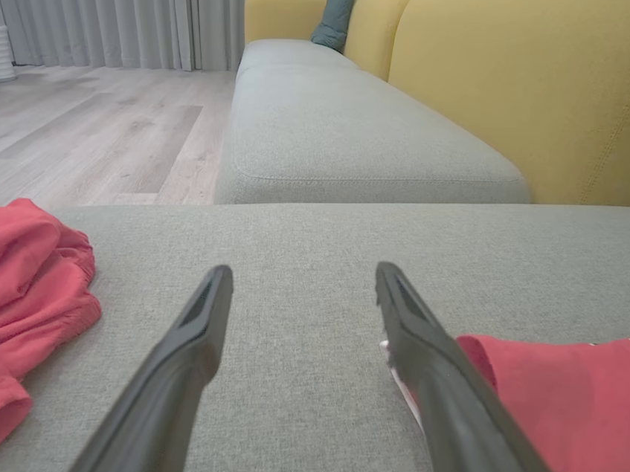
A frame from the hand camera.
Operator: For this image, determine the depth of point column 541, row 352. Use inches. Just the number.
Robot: 7.2
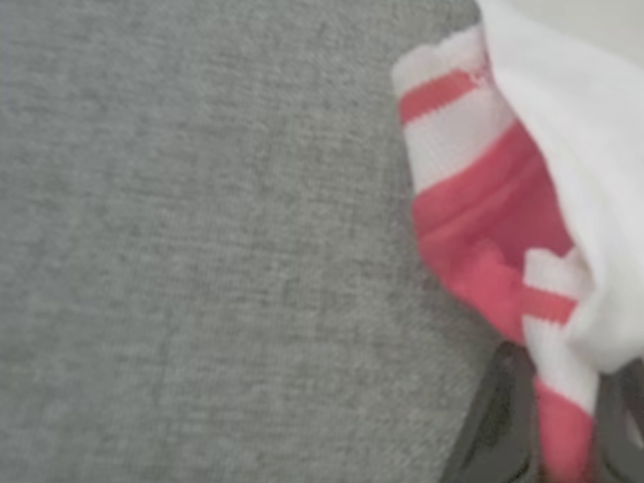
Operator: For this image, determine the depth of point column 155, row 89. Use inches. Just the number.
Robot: 4.6
